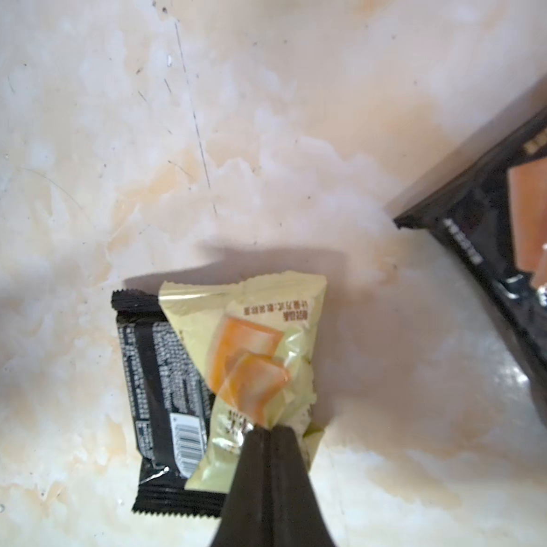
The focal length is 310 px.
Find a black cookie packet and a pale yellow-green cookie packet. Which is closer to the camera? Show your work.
Black cookie packet: at (171, 399), depth ≈ 12.0 cm
Pale yellow-green cookie packet: at (246, 325), depth ≈ 9.5 cm
Compare the depths: 9.5 < 12.0
Answer: pale yellow-green cookie packet
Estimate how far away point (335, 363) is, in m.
0.113
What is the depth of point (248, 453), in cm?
8.1
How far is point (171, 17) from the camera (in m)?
0.121
